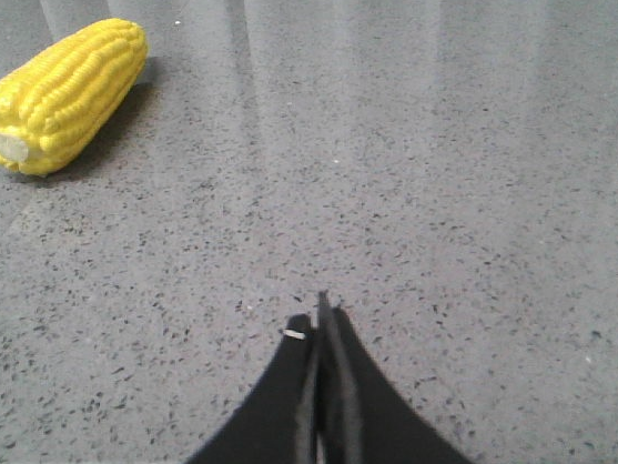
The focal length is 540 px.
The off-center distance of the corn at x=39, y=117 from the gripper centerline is 0.13 m left.
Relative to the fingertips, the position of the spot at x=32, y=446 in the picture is lower.
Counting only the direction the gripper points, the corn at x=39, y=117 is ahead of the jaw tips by 0.16 m.
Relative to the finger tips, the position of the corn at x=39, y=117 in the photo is higher.
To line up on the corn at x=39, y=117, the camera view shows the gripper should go up.
